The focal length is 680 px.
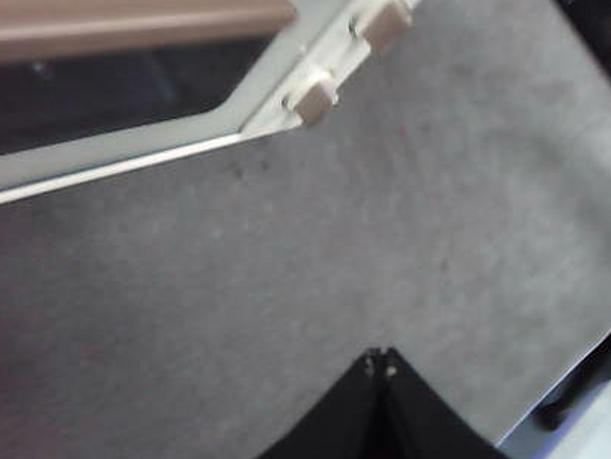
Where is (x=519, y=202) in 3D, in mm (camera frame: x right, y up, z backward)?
(210, 27, -654)

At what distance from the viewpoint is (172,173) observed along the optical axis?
1.478 feet

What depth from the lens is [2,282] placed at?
0.36 meters

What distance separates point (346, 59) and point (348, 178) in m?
0.13

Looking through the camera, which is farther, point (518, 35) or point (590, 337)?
point (518, 35)

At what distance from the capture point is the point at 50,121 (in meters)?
0.32

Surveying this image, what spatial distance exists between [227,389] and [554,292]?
350 millimetres

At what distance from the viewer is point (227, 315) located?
0.42m

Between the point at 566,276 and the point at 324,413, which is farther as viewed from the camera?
the point at 566,276

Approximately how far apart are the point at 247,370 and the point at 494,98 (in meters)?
0.45

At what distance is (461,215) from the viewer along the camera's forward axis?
592 mm

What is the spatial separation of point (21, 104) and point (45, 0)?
101mm

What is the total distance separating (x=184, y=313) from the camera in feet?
1.34

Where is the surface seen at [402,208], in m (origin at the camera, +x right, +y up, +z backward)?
(0.079, 0.017, -0.553)

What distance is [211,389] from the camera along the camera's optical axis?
0.39 meters

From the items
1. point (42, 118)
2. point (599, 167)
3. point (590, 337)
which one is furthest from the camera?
point (599, 167)

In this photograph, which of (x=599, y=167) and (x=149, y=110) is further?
(x=599, y=167)

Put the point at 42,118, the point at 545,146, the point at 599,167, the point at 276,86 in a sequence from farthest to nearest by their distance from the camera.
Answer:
the point at 599,167 → the point at 545,146 → the point at 276,86 → the point at 42,118

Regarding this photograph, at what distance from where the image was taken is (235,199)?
0.47 metres

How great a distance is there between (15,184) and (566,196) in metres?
0.55

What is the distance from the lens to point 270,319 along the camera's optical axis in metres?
0.43

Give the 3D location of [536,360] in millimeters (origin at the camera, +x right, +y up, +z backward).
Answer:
(192, -110, -554)

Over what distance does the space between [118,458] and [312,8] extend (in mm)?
243
